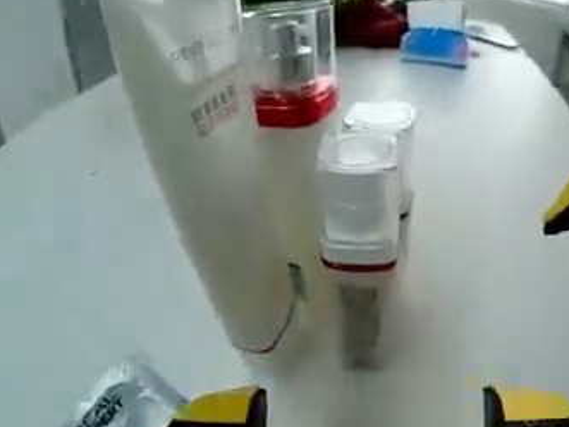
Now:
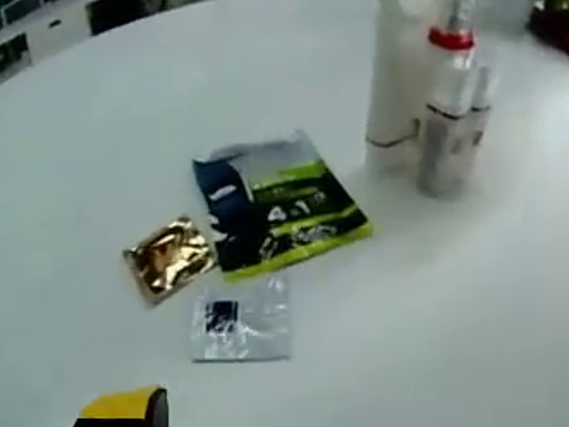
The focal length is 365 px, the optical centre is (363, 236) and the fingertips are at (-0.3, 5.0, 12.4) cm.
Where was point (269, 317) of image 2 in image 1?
out of view
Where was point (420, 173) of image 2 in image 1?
[347, 348]
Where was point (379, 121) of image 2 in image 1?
[246, 321]
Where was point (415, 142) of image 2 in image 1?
[307, 300]
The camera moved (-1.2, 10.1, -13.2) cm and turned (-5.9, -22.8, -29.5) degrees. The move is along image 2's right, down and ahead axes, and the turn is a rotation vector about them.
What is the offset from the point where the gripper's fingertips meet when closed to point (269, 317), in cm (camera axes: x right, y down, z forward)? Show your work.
Match in image 1: out of view, so can't triangulate
Depth by eye ≈ 22.4 cm
Right of the camera ≈ -6.0 cm
Down from the camera ≈ 5.2 cm
Offset = (right, down, depth) − fingertips = (-6.0, 5.2, 22.4) − (-0.3, 5.0, 12.4) = (-5.7, 0.2, 10.0) cm
Between the fingers? no
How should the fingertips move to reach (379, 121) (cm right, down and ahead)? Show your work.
Match in image 1: (246, 321)
Lens distortion: small
Without the rotation = (246, 321) rotated by (5.9, 22.8, 29.5) degrees = (374, 251)
Shift in y = 251 − 121 = 130 px
Pixels from centre = 251 − 236 = 15 px
Depth = (focal length × move down − pixels from centre × move ahead) / shift = (365 × 10.1 − 15 × (-13.2)) / 130 = (3686.5 − (-198)) / 130 = 3884.5 / 130 = 29.9 cm
Right of the camera ≈ 1.3 cm
Down from the camera ≈ -9.8 cm
Offset = (right, down, depth) − fingertips = (1.3, -9.8, 29.9) − (-0.3, 5.0, 12.4) = (1.6, -14.8, 17.5) cm
Between the fingers? no
